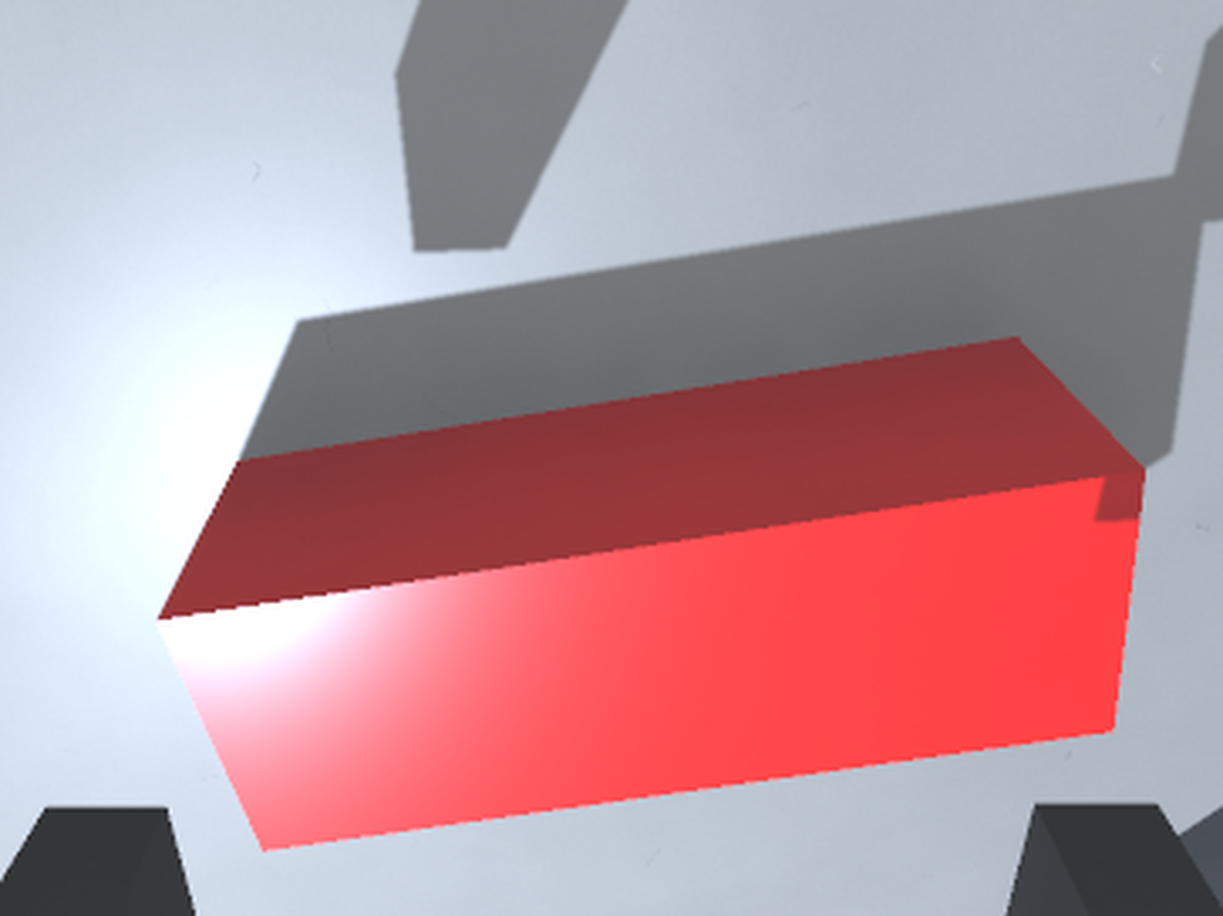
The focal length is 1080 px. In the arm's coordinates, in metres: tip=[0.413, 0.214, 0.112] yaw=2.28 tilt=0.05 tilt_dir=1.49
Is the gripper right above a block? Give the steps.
Block: at (662, 594)
Going straight down, the gripper lands at: (587, 627)
Error right in the picture: about 0.010 m
Error up in the picture: about 0.006 m
Picture right, in the arm's axes = (cos(yaw), sin(yaw)) = (cos(2.28), sin(2.28)) = (-0.651, 0.759)
Picture up, in the arm's axes = (-sin(yaw), cos(yaw)) = (-0.759, -0.651)
Move = error right * picture right + error up * picture up = 0.010 * (-0.651, 0.759) + 0.006 * (-0.759, -0.651) = (-0.011, 0.004) m
New position = tip + move = (0.413, 0.214) + (-0.011, 0.004) = (0.402, 0.218) m
Length of the move = sqrt((-0.011)^2 + 0.004^2) = 0.012 m
Lined up (within 0.02 m)? 0.012 < 0.02, so yes
